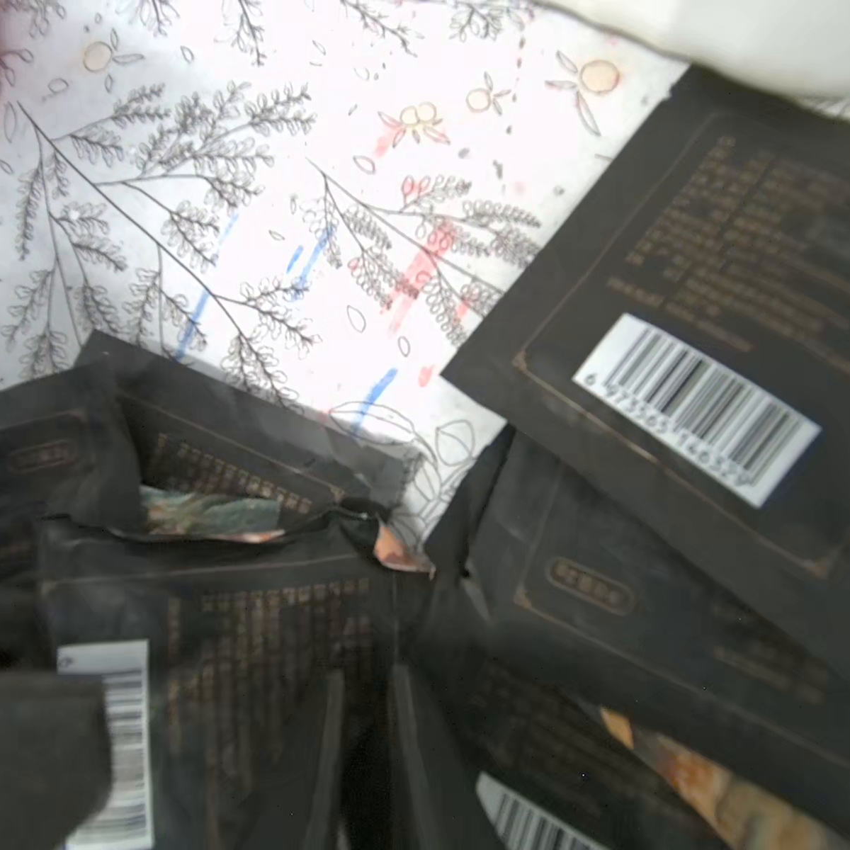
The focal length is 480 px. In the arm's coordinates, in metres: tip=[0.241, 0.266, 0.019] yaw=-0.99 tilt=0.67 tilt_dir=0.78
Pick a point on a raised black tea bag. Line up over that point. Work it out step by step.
Raised black tea bag: pixel (252, 632)
Where the gripper would land: (369, 696)
Error right in the image ≈ -0.022 m
Error up in the image ≈ 0.012 m
Image right, in the arm's axes = (cos(yaw), sin(yaw)) = (cos(-0.99), sin(-0.99)) = (0.549, -0.836)
Image up, in the arm's axes = (-sin(yaw), cos(yaw)) = (0.836, 0.549)
Move = error right * image right + error up * image up = -0.022 * (0.549, -0.836) + 0.012 * (0.836, 0.549) = (-0.002, 0.025) m
Target = tip + move = (0.241, 0.266) + (-0.002, 0.025) = (0.239, 0.291) m
Distance to move = sqrt((-0.002)^2 + 0.025^2) = 0.025 m
Already lined up (within 0.02 m)? 0.025 >= 0.02, so no
